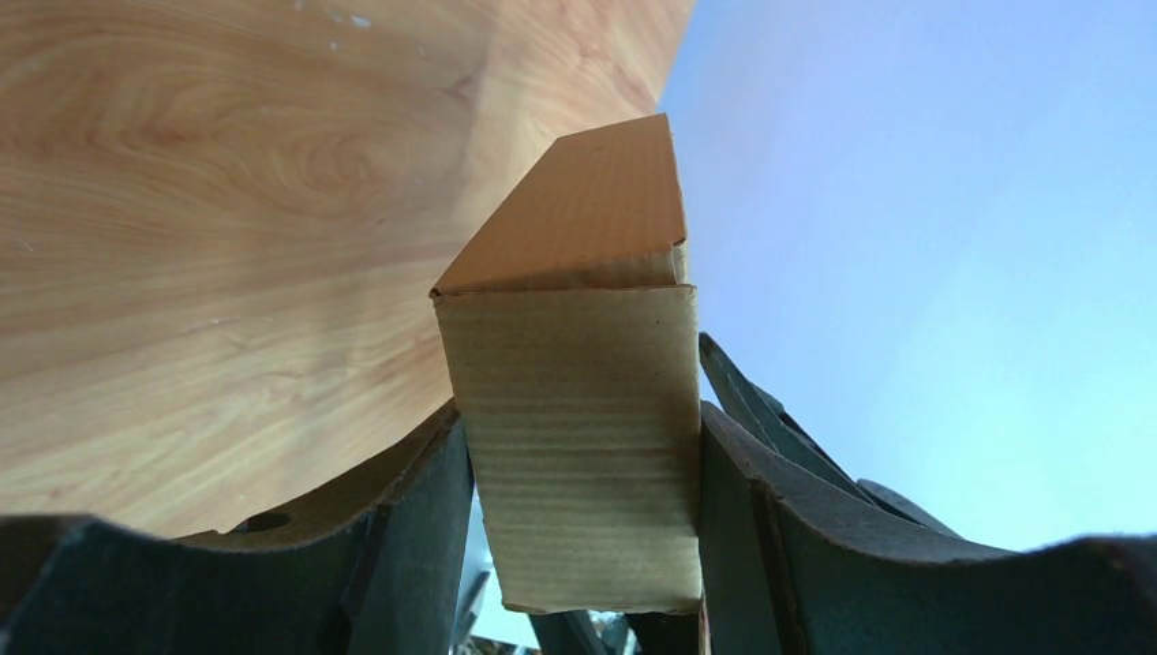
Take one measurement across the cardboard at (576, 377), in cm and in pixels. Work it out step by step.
Physical size ≈ 4.9 cm
Endpoints: (454, 395), (696, 360)
Size in pixels = sqrt((696 - 454)^2 + (395 - 360)^2) = 245 px
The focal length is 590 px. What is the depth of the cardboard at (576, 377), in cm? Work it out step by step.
Depth = focal length * physical size / size in pixels = 590 * 4.9 / 245 = 11.8 cm
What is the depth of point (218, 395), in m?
0.186
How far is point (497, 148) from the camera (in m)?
0.314
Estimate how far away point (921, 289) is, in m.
0.755
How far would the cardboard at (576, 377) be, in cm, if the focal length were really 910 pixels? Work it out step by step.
Depth = focal length * physical size / size in pixels = 910 * 4.9 / 245 = 18.2 cm
